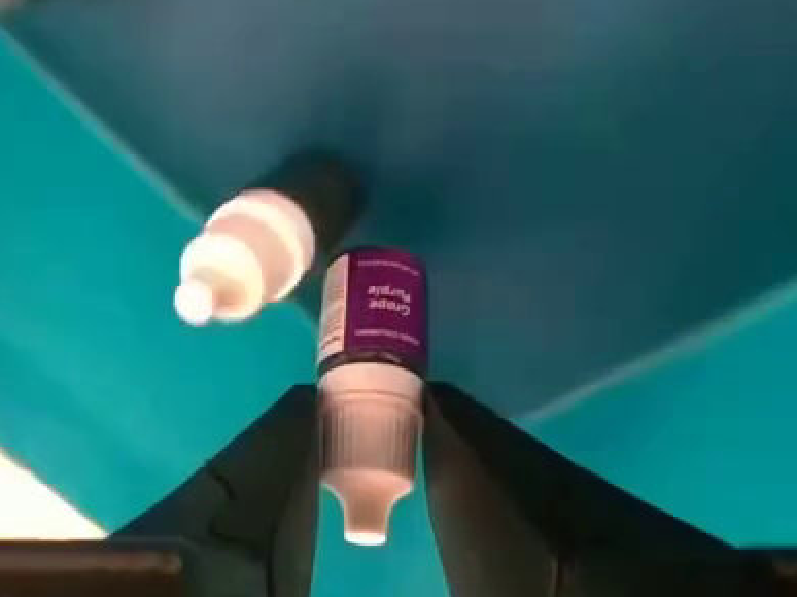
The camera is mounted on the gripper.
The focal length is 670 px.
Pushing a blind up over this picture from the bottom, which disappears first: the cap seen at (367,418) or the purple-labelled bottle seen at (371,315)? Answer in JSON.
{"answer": "the cap"}

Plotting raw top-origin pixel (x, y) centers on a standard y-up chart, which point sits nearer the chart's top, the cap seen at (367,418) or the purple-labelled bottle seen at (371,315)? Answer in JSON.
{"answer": "the cap"}

